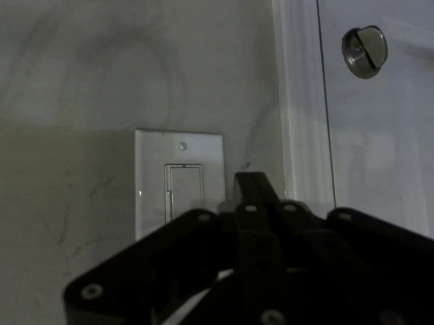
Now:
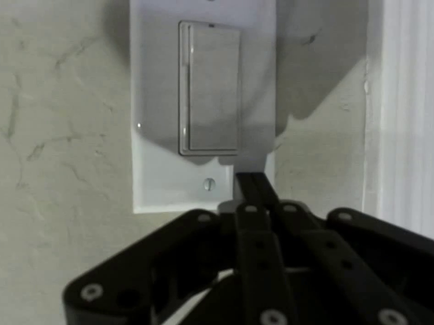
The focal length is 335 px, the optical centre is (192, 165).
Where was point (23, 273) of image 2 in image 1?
out of view
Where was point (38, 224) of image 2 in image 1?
hidden
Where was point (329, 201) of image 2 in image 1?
hidden
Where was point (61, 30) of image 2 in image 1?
[94, 175]
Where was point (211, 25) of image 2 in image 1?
[183, 166]
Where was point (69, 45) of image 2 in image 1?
[98, 183]
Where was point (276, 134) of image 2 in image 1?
hidden
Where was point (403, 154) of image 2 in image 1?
hidden
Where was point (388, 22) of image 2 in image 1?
[294, 152]
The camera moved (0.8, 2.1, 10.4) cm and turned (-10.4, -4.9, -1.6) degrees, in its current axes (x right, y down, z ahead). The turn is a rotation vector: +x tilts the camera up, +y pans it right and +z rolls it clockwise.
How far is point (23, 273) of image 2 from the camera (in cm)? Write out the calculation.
Match in image 1: out of view, so can't triangulate
Estimated depth ~ 15.5 cm
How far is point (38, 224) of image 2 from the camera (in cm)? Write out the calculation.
Match in image 1: hidden, so can't triangulate
Estimated depth ~ 15.6 cm
